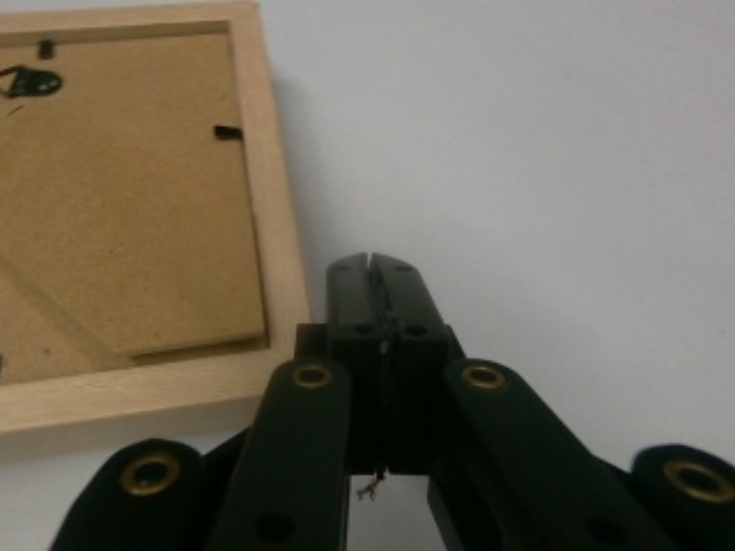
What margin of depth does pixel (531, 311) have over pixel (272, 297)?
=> Along the viewing axis, pixel (531, 311) lies beyond pixel (272, 297) by 0.04 m.
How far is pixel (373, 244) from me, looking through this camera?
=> The distance from the camera to pixel (373, 244) is 0.14 m.
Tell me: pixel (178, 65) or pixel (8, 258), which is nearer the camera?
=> Of pixel (178, 65) and pixel (8, 258), the one in front from the camera's view is pixel (8, 258).
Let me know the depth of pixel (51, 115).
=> The depth of pixel (51, 115) is 0.12 m.
